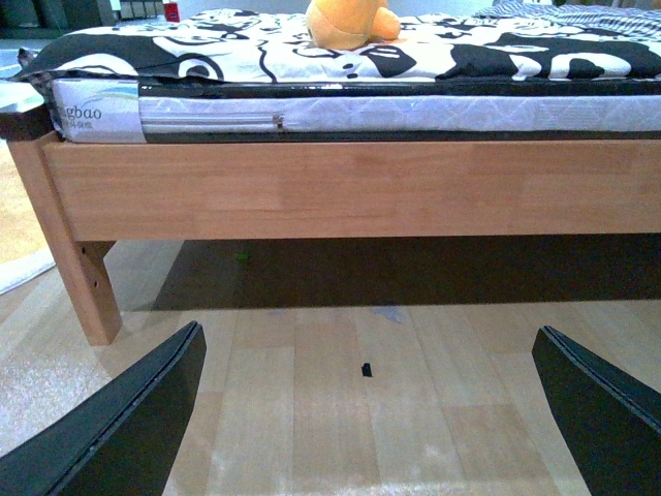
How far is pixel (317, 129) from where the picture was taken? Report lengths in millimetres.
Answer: Roughly 632 millimetres.
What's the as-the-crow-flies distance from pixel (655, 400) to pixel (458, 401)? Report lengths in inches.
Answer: Roughly 27.6 inches.
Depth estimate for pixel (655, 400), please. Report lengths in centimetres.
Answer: Roughly 7.3 centimetres.
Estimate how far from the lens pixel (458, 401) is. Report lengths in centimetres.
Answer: Roughly 71.4 centimetres.
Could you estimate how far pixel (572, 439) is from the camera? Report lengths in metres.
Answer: Roughly 0.087 metres.
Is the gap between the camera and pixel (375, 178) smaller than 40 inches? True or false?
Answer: True.
